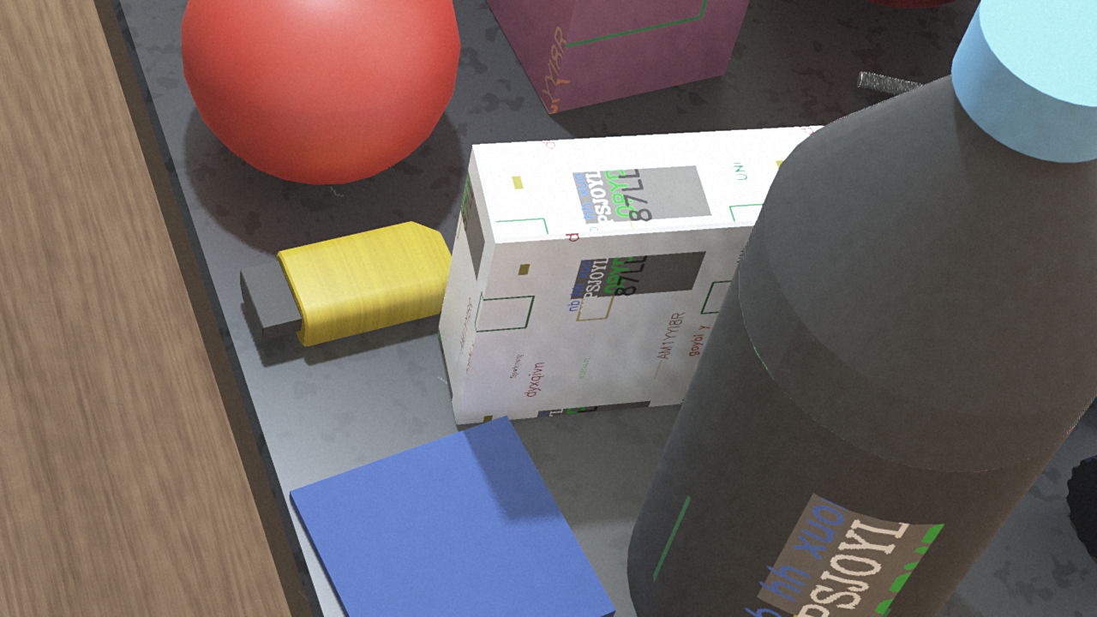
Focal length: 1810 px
Q1. Depth reading at the plug near (349, 284)? I need it in meters.
A1. about 0.440m

Q2. In this picture, how far from the camera is the tile near (450, 534)? I need it in meters.
A2. about 0.417m

Q3. How far does the spot at pixel (275, 324) lie from the point of view of this shot? I need it in meters.
A3. about 0.434m

Q4. Kindly provide the distance between the tile near (450, 534) and the box near (596, 267). I need it in meters.
A4. about 0.073m

Q5. the box near (596, 267) or the spot at pixel (447, 237) nearer to camera
A5. the box near (596, 267)

Q6. Please tell me the depth of the spot at pixel (966, 612) as seen from the camera. I need it in meters.
A6. about 0.430m

Q7. Is the camera more than 0.2m away from the spot at pixel (644, 571)? Answer yes or no.
A7. yes

